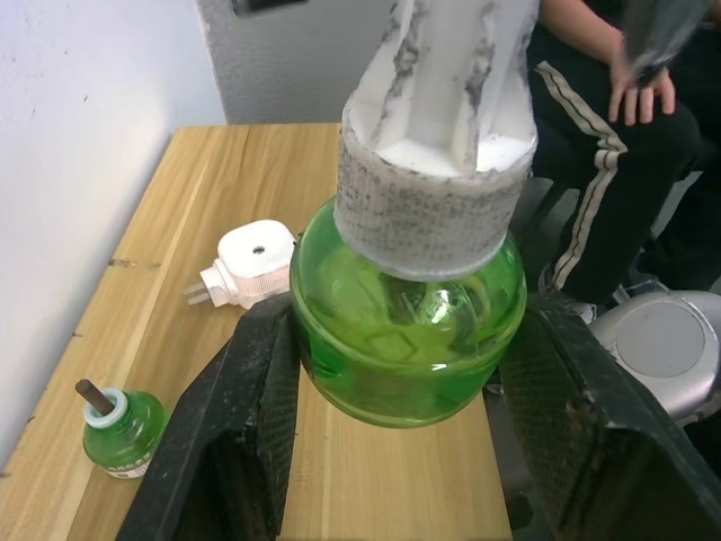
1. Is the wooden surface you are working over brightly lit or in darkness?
Brightly lit
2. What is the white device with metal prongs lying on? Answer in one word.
Table
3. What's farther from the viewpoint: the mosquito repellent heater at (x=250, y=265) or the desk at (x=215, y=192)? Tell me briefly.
The desk is farther.
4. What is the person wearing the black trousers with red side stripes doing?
The stripes are whitish, not red; they're sitting.
